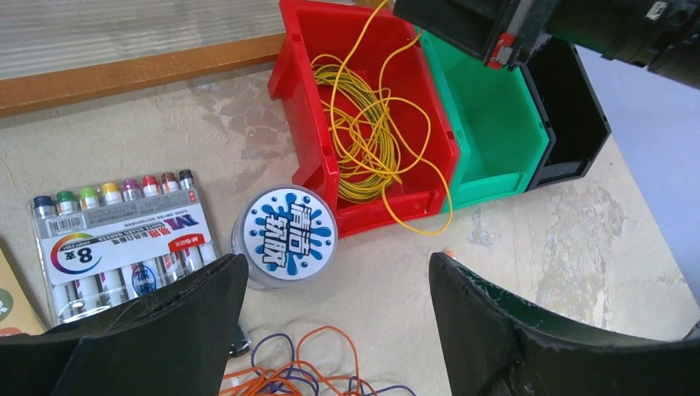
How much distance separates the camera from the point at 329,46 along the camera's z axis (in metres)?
0.313

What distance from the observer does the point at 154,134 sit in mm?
270

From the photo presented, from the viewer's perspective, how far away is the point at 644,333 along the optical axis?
1.489 ft

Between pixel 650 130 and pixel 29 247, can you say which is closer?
pixel 29 247

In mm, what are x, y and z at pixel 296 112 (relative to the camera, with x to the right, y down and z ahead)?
(-49, -74, 297)

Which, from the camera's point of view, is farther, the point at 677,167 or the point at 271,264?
the point at 677,167

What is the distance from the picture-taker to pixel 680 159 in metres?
0.515

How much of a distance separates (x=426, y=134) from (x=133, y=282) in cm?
24.8

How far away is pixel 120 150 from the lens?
25.7 cm

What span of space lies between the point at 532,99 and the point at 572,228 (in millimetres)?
196

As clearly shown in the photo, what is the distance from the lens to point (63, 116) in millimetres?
248

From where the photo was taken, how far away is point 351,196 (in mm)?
300

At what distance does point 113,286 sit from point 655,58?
33.3 cm

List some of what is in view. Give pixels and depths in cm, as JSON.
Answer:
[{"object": "coil", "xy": [362, 139], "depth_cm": 32.3}, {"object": "marker pack", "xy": [115, 239], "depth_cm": 22.9}]

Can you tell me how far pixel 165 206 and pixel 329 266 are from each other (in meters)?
0.133

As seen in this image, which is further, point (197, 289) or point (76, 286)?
point (76, 286)

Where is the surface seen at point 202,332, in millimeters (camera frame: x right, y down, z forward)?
(-45, 39, 104)

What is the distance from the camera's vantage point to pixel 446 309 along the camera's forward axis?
122mm
